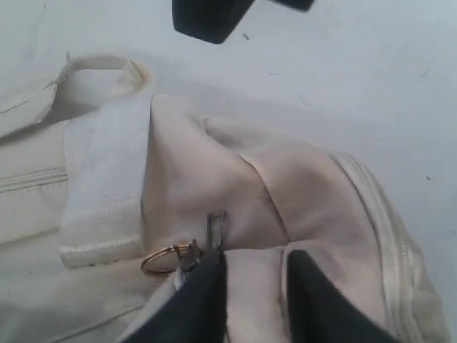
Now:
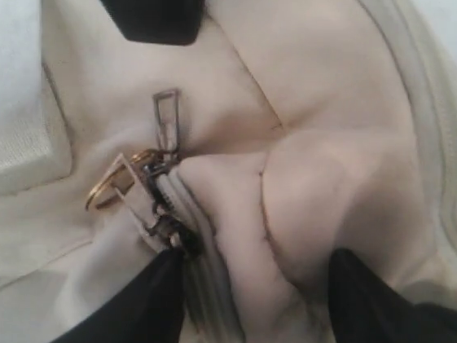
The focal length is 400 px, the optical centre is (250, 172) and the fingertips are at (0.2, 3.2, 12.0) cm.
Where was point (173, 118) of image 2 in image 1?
[220, 229]
